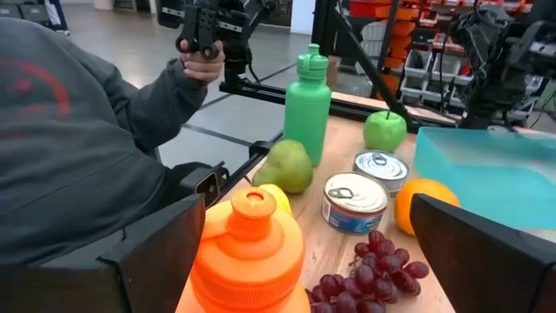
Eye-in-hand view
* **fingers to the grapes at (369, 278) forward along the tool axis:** 10.6 centimeters.
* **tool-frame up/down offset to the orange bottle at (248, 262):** Down by 2.2 centimeters.
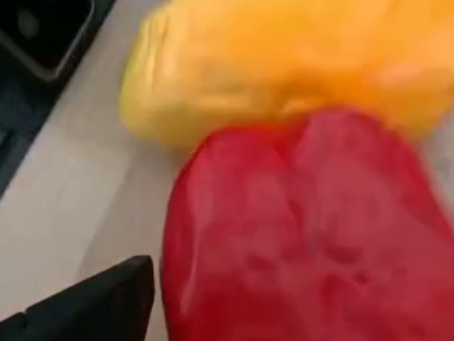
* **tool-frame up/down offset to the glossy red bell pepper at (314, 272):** Up by 1.0 centimeters.
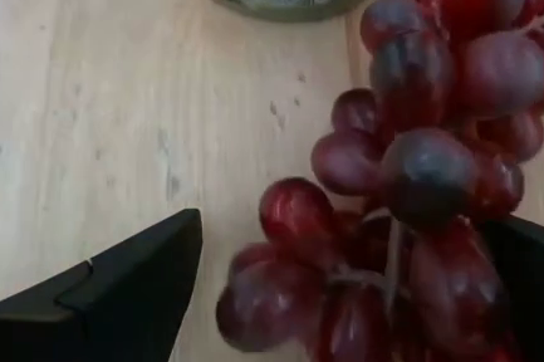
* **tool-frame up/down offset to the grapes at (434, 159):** Up by 2.9 centimeters.
